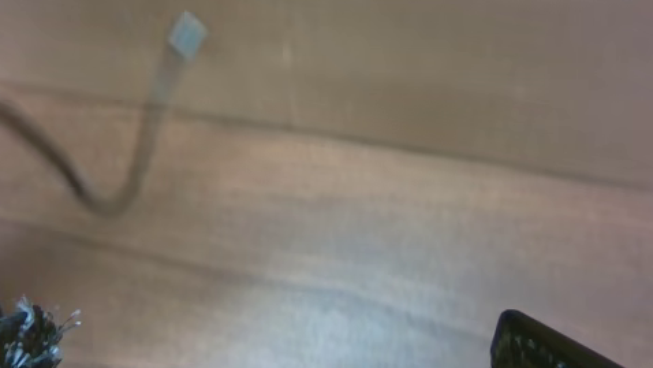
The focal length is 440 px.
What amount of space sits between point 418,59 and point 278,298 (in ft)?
0.78

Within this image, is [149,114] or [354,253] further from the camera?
[149,114]

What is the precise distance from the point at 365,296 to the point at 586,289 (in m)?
0.19

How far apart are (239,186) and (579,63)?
30.7cm

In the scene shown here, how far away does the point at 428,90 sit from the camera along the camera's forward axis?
1.261 feet

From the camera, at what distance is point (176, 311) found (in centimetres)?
39.6

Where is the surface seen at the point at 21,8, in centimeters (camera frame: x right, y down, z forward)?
(-29.3, -16.8, 38.9)

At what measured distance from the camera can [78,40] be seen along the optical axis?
0.41 meters

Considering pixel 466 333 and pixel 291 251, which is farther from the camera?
pixel 291 251

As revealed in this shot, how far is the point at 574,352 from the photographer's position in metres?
0.08

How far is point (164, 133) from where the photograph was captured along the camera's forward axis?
0.48 m

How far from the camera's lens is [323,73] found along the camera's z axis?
391 millimetres

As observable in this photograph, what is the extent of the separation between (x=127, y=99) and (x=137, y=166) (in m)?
0.09

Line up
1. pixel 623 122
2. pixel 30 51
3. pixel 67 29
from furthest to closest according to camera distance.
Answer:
pixel 30 51 > pixel 67 29 > pixel 623 122

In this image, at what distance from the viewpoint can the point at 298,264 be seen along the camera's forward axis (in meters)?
0.41

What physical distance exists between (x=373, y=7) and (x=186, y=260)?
0.918 ft

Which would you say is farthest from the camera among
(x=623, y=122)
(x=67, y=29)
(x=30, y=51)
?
(x=30, y=51)

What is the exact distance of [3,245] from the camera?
1.397ft

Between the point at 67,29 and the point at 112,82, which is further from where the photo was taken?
the point at 112,82

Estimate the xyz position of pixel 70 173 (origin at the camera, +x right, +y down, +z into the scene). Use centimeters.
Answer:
(-28.4, -1.2, 46.3)

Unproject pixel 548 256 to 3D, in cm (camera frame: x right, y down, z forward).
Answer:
(19.4, 6.4, 41.5)

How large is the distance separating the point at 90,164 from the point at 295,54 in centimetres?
26.8

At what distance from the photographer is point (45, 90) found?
0.51 metres
